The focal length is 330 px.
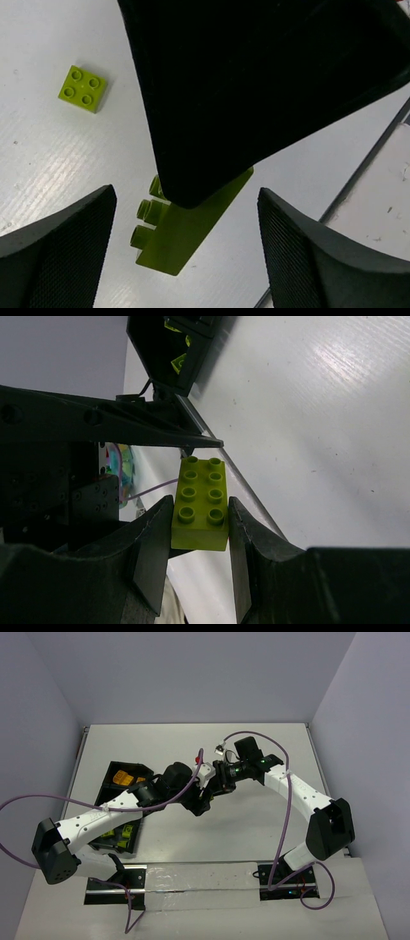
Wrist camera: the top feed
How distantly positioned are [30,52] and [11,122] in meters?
0.066

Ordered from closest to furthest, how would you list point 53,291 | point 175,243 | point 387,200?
point 53,291 → point 175,243 → point 387,200

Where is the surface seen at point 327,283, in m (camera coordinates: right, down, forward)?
(0.025, 0.026, 0.067)

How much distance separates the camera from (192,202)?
10.4 cm

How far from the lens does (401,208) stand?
1.169 feet

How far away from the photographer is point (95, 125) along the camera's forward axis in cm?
30.4

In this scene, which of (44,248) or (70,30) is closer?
(44,248)

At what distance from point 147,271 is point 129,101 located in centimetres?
16.4

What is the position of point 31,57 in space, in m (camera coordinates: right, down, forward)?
(-0.157, -0.087, 0.293)

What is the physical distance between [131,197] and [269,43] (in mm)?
263

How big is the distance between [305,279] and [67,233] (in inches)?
2.66

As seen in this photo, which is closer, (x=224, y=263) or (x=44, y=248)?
(x=44, y=248)

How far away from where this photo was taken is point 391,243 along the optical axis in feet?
1.168

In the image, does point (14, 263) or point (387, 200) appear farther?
point (387, 200)

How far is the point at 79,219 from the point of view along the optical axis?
0.107m

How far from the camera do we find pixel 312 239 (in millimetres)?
89

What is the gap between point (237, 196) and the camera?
329 millimetres

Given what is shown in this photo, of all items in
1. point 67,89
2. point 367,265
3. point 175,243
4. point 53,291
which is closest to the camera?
point 367,265

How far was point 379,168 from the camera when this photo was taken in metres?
0.350

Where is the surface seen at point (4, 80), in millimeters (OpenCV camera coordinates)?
(-180, -66, 290)

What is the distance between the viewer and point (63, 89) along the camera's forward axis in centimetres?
27.9

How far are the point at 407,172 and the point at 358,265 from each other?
1.121ft

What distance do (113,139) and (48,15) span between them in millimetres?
126
